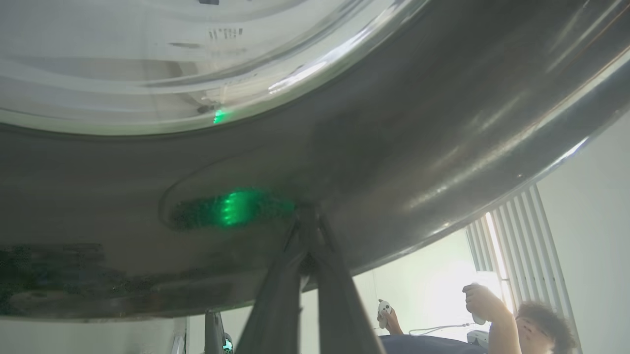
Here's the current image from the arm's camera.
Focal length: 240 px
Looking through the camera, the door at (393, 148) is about 107 mm away.
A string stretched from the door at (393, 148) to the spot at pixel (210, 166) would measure 85 mm.
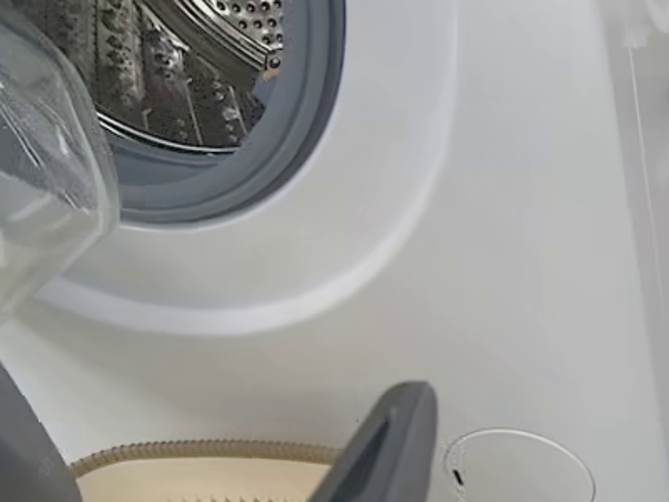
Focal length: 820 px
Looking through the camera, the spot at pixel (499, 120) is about 386 mm away.
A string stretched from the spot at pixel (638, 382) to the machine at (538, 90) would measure 185 mm.
